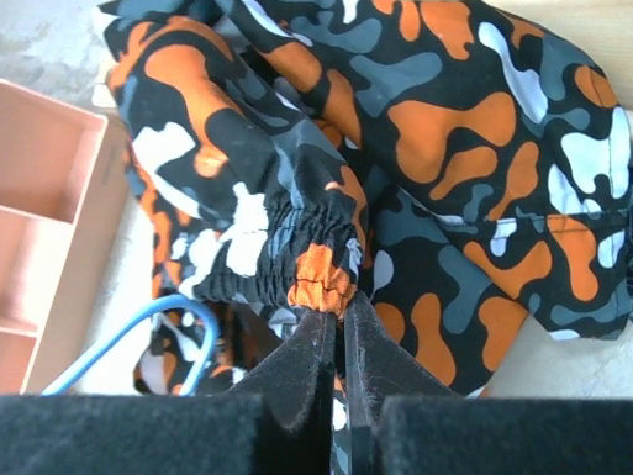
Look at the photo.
Has the point at (33,226) got more than 310mm of space between it and the camera? Write 1 for yes and 0 for no.
1
How much distance separates the camera from the point at (278,242) in millimetres? Reply in plain English.
The point at (278,242) sits about 147mm away.
which is nearer, the point at (36,291) or the point at (611,199)
Reply in plain English.
The point at (611,199) is closer to the camera.
Range to the point at (542,58) in millimetres? Reply in plain English.
That's 271mm.
Estimate the extra distance from the camera to the point at (455,110) compared with the point at (206,127). [millimetres] Reply in plain English.
Something like 84mm.
